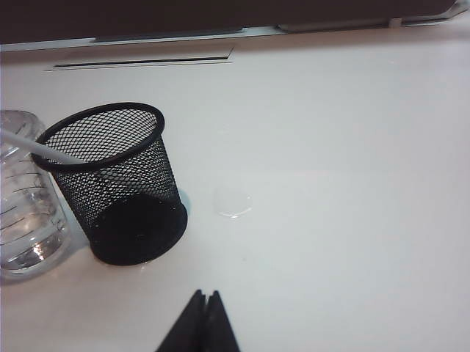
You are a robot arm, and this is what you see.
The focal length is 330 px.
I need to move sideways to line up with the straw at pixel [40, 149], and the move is 12.1 cm left.
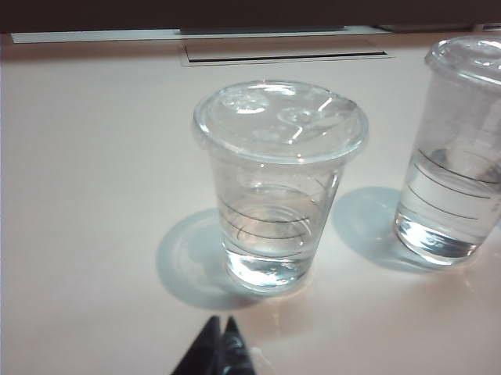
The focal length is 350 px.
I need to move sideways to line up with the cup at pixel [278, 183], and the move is 1.9 cm right.
